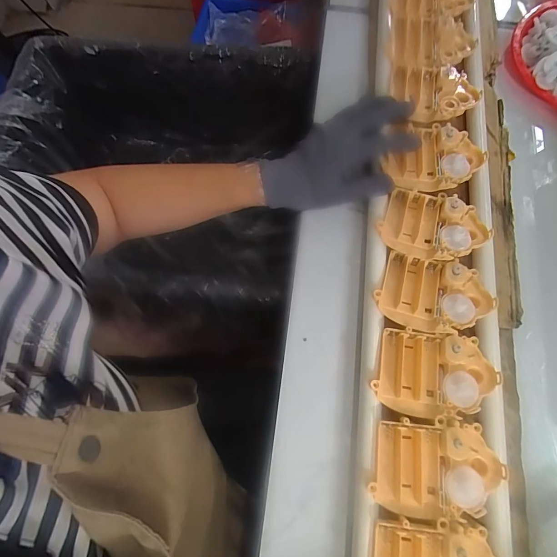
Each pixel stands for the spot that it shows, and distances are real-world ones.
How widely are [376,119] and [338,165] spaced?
5.9 cm

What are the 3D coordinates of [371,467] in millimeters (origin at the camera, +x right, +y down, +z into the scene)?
(76, 151, 274)

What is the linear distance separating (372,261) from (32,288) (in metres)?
0.259

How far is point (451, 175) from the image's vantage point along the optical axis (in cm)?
33.1

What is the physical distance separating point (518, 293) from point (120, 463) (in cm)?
36.7

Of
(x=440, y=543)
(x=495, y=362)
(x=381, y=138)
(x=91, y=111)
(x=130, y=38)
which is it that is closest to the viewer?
(x=440, y=543)

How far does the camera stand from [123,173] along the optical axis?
0.368m

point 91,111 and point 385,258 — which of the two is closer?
point 385,258

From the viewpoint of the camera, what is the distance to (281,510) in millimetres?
296

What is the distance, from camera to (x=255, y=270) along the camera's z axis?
25.96 inches

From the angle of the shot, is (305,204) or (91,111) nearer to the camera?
(305,204)

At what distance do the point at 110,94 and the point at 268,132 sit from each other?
291mm

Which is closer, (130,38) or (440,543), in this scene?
(440,543)

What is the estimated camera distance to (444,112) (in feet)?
1.163

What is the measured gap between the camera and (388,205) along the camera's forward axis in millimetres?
331

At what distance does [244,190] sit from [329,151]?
0.314 feet

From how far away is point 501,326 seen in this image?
0.318m

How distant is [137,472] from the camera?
243 millimetres

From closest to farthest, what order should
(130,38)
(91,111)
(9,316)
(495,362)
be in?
(9,316) → (495,362) → (130,38) → (91,111)

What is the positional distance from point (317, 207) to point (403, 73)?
193mm

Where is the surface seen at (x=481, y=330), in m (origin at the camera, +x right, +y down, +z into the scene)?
(0.182, 0.046, 0.291)

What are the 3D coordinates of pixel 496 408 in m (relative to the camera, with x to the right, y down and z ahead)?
(0.181, 0.107, 0.269)

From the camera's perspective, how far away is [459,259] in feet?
1.006
